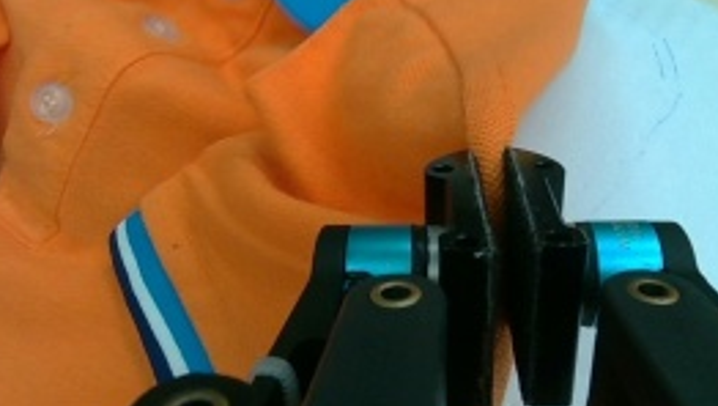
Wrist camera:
Any idea how far the spot at (187, 245) is from the spot at (601, 1), in centimetres?
Approximately 18.4 cm
Estimate the real-world distance between the spot at (401, 371) and the spot at (415, 261). Use centimetres.
Approximately 2.9 cm
What's the z-distance of the spot at (626, 64) from the camera, in centimetres?
Approximately 21.6 cm
